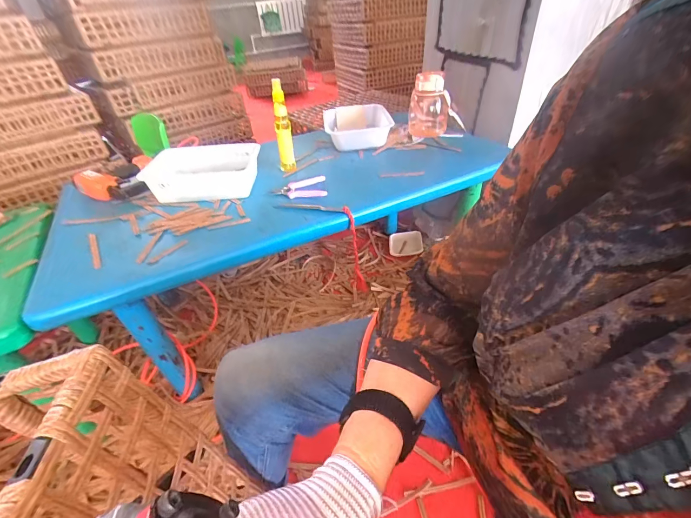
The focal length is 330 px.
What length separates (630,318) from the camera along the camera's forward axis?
17.4 centimetres

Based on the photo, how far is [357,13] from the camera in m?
1.951

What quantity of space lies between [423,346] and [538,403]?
103 mm

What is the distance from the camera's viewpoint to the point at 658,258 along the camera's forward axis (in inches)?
6.25

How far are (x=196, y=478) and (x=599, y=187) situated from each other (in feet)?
1.527

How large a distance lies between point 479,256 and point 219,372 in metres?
0.363

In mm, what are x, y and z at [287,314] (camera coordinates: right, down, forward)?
(-207, 197, 1184)

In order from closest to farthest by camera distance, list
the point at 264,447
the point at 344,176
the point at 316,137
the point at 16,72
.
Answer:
1. the point at 264,447
2. the point at 344,176
3. the point at 316,137
4. the point at 16,72

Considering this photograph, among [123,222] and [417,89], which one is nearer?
[123,222]

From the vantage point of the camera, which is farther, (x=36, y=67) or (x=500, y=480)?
(x=36, y=67)

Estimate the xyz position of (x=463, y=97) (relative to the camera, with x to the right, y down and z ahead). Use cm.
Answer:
(36.0, -49.5, 101.9)

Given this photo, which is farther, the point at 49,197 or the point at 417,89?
the point at 49,197

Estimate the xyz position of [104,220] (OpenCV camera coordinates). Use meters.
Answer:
(-0.566, -0.091, 0.781)

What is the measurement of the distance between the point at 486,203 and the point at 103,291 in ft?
2.131

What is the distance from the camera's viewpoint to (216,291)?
4.261ft

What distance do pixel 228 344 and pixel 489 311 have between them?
1019mm

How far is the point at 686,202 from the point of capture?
0.147 metres

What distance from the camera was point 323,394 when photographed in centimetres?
44.6

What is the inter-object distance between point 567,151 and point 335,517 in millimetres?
256

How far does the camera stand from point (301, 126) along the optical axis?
62.44 inches

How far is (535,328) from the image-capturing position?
223mm

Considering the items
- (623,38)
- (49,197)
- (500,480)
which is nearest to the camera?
(623,38)

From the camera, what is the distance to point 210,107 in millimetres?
2061
